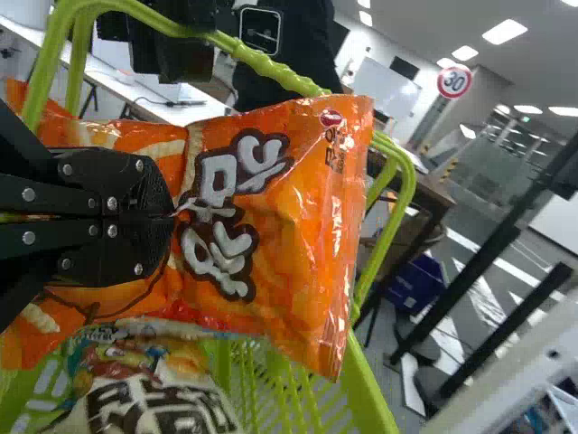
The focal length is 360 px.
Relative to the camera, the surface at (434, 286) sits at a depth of 89.0 in.
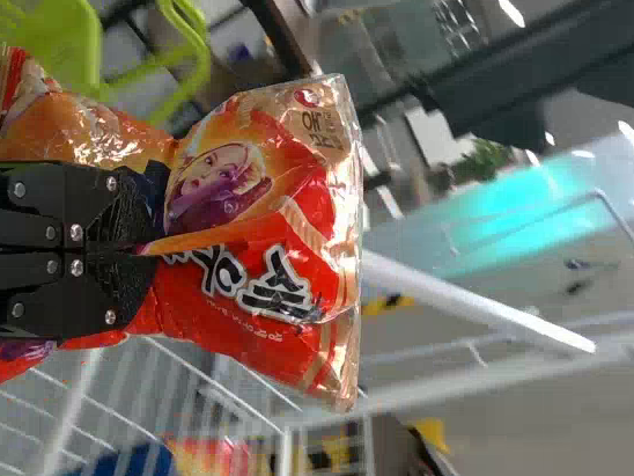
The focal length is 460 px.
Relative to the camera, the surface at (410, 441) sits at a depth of 55.1 in.
